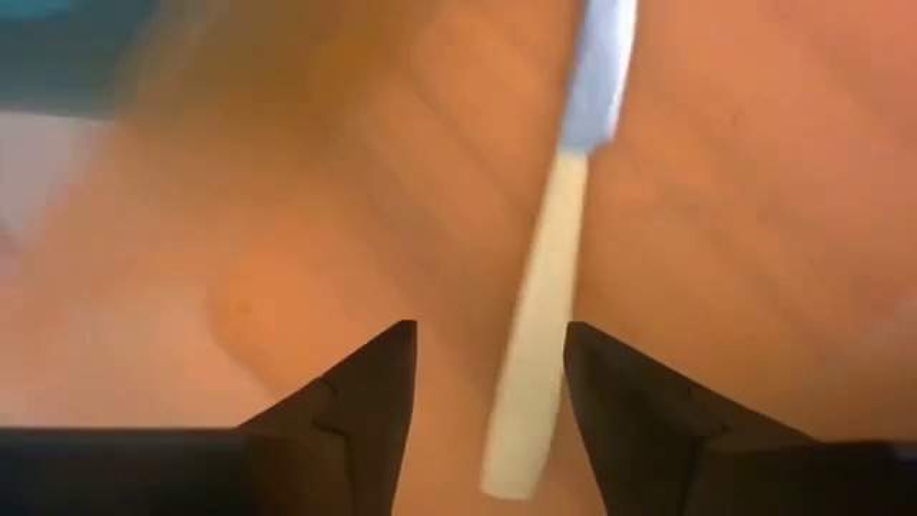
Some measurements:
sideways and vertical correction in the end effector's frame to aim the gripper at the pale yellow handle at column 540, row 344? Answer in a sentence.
You'd move 0.017 m right and 0.021 m down.
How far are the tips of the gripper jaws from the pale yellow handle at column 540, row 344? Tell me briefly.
Roughly 0.044 m.
